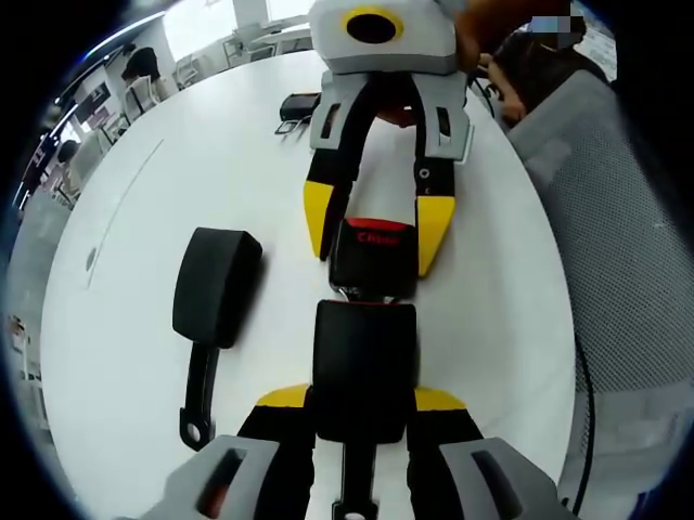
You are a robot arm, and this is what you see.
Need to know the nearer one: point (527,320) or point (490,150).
point (527,320)
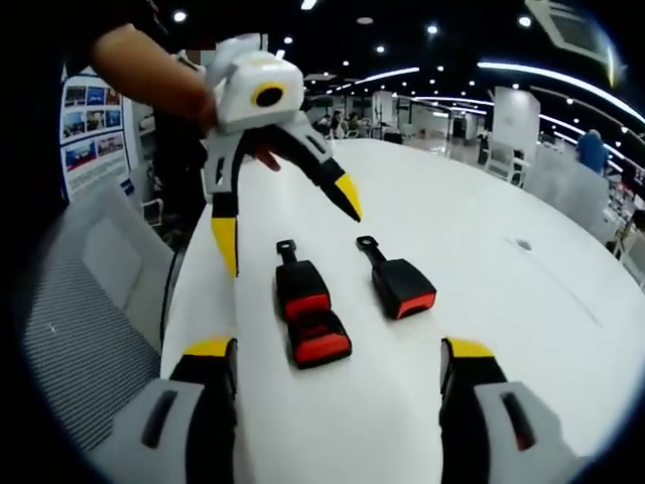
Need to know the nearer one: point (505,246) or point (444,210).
point (505,246)
